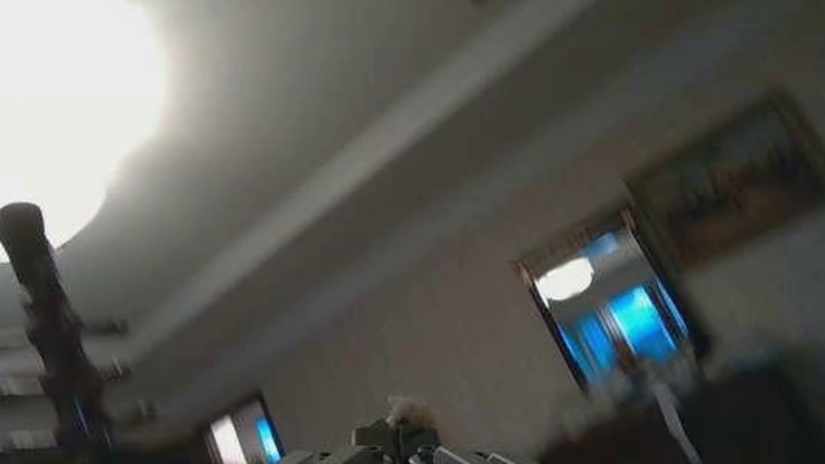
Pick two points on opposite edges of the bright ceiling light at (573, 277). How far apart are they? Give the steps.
True size ~ 31.9 cm
Edge pixels: (541, 293), (592, 268)
Apparent size = sqrt((592 - 541)**2 + (293 - 268)**2) = 57 px
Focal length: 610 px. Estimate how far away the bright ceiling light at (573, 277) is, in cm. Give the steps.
Depth = focal length * true size / apparent size = 610 * 31.9 / 57 = 341.4 cm
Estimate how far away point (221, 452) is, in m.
5.205
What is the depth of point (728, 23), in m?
3.033
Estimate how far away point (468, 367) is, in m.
3.878
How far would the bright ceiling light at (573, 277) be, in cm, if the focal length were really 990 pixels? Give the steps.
Depth = focal length * true size / apparent size = 990 * 31.9 / 57 = 554.1 cm
